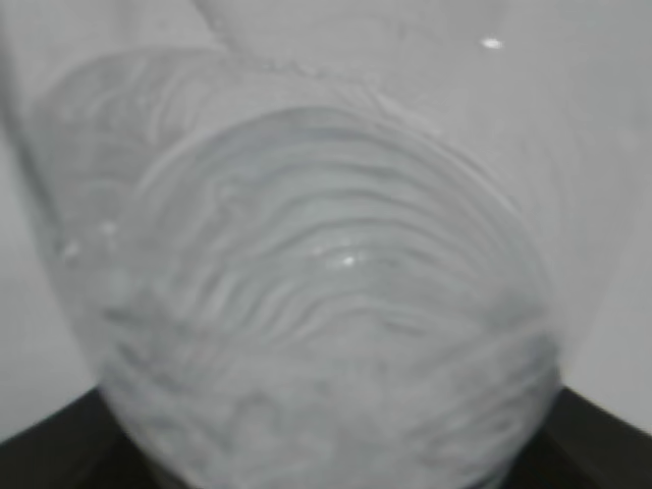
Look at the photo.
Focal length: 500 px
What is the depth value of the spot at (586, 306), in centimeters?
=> 35.2 cm
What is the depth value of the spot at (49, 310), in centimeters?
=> 28.8 cm
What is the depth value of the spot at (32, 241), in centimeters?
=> 31.2 cm
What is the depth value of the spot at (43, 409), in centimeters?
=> 25.0 cm
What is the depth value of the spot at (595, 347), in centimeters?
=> 37.3 cm
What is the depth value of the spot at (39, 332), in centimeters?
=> 27.6 cm
